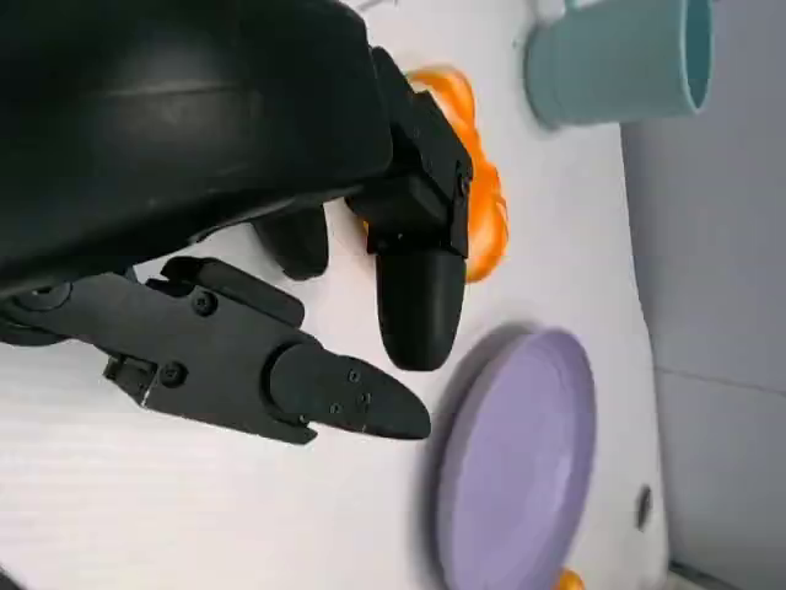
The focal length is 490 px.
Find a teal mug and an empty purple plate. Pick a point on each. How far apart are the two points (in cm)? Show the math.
Teal mug: pixel (620, 59), depth ≈ 26.6 cm
Empty purple plate: pixel (516, 467), depth ≈ 34.1 cm
Gap in the image plane ≈ 25.6 cm
Depth gap = 34.1 − 26.6 = 7.5 cm
Distance = √(gap in the image plane² + depth gap²) = √(25.6² + 7.5²) = 26.7 cm
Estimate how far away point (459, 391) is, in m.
0.287
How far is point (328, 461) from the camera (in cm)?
21.8
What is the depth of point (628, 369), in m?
0.507
